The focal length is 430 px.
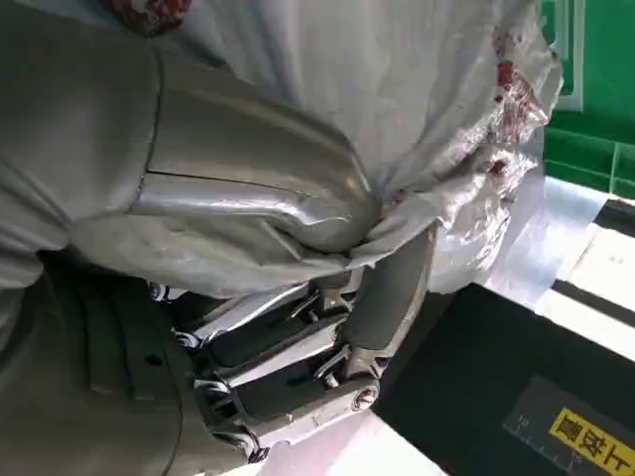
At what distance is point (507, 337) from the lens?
1.059 ft

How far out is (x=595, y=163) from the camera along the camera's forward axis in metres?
0.362

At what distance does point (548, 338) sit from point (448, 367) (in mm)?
77

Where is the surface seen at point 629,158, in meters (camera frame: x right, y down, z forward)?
(0.250, -0.064, 0.329)

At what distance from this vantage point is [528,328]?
0.320 meters

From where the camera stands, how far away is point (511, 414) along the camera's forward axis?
0.295m

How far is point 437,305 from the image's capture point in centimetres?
34.7

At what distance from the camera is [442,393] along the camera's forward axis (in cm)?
32.4

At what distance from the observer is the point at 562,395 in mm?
286

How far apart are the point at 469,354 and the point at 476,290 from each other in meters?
0.056

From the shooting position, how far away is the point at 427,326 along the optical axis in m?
0.348

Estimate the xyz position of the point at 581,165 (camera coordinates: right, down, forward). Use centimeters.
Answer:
(24.2, -6.7, 38.0)

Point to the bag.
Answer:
(393, 89)
